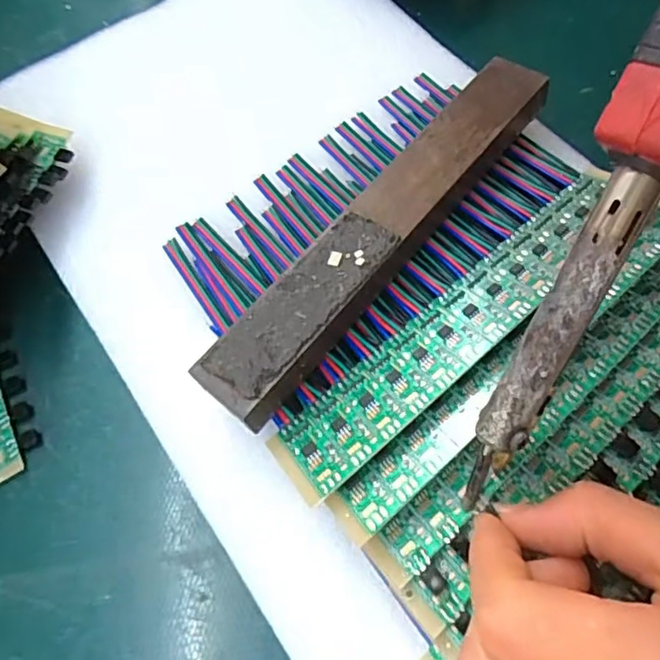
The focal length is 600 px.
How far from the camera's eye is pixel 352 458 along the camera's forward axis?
0.19 m

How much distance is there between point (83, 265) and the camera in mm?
256

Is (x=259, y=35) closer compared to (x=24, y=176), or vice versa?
(x=24, y=176)

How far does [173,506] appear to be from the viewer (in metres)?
0.23

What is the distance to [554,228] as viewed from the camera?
0.718ft

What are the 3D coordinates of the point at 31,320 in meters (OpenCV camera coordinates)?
(-0.124, -0.006, 0.261)

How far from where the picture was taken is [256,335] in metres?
0.21

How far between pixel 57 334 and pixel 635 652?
22.7cm

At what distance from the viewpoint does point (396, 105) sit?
268mm

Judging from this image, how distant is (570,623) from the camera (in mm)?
132

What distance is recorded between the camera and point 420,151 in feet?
0.76

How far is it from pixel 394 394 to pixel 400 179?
8.5 cm

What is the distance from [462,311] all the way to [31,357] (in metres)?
0.17

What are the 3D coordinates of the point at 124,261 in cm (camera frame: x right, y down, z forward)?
(-8.5, -3.1, 25.4)

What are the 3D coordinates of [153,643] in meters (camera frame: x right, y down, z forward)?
(-0.056, 0.098, 0.214)

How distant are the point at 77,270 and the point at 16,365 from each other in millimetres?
44

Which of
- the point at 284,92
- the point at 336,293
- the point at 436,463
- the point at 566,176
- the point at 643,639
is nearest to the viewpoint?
the point at 643,639

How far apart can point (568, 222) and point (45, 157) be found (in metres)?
0.22

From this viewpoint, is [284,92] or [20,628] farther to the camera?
[284,92]

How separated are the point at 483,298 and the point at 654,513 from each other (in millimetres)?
84

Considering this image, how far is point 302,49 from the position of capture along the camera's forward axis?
282mm

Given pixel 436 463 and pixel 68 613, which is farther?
pixel 68 613

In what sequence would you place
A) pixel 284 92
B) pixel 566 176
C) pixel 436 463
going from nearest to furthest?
pixel 436 463 → pixel 566 176 → pixel 284 92
